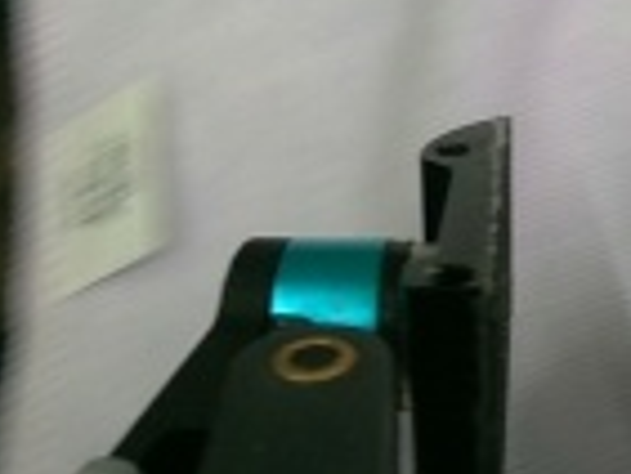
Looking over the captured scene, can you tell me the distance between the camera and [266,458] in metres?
0.063

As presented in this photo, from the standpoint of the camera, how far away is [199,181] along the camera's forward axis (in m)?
0.152

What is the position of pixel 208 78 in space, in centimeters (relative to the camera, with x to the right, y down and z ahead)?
(-1.6, -2.6, 16.1)

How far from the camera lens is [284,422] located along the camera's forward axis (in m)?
0.066

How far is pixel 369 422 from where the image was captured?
6.5cm

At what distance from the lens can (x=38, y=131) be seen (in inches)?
6.63

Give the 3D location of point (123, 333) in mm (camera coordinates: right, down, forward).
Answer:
(-26, 13, 145)

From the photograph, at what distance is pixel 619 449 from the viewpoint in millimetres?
126

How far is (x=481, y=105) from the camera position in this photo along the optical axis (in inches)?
5.75

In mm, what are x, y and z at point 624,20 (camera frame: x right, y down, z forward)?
(47, -34, 143)

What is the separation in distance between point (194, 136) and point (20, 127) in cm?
16.0

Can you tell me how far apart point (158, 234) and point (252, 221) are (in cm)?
1.4

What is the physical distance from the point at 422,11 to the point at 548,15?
0.80 inches

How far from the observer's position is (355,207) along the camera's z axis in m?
0.145

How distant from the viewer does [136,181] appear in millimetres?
156
